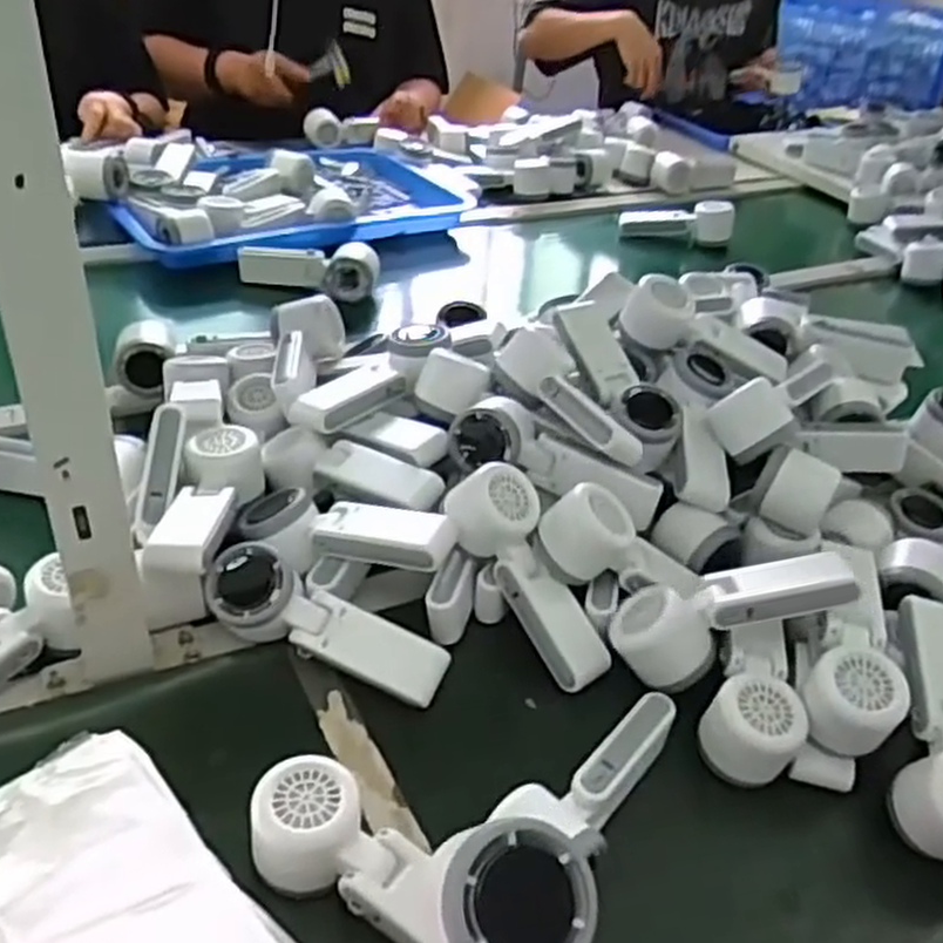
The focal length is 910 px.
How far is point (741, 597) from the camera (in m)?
0.595
